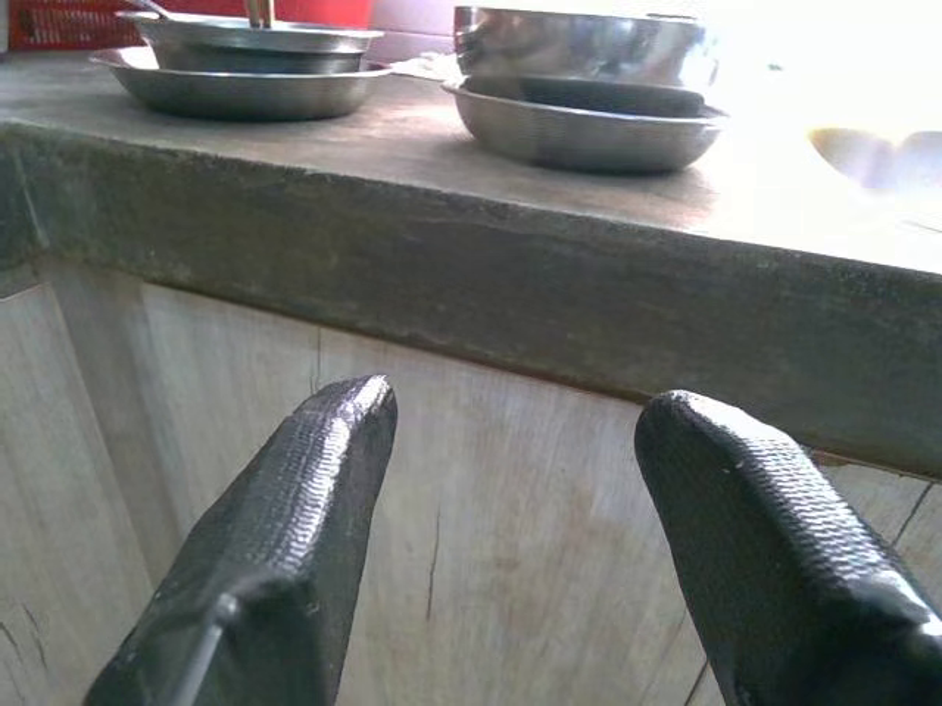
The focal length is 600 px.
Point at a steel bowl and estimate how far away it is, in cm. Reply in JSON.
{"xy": [652, 50], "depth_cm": 27.9}
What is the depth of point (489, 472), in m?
0.358
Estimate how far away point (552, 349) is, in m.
0.276
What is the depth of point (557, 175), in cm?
29.9
